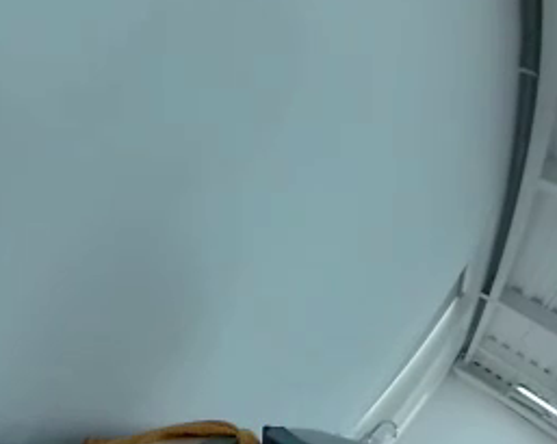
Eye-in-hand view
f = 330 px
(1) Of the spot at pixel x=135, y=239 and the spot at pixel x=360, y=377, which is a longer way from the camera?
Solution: Ranking the spot at pixel x=135, y=239 and the spot at pixel x=360, y=377 by depth, the farther comes out as the spot at pixel x=360, y=377.
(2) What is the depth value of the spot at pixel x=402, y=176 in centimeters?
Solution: From the viewpoint of this photo, the spot at pixel x=402, y=176 is 87.7 cm away.
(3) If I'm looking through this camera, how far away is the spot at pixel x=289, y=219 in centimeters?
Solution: The depth of the spot at pixel x=289, y=219 is 60.3 cm.
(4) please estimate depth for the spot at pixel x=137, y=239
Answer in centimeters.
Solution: The spot at pixel x=137, y=239 lies at roughly 40.2 cm from the camera.
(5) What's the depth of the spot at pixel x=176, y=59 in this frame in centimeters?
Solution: The camera sees the spot at pixel x=176, y=59 at a depth of 36.1 cm.
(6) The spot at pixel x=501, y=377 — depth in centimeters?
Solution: From where the picture was taken, the spot at pixel x=501, y=377 is about 474.3 cm away.
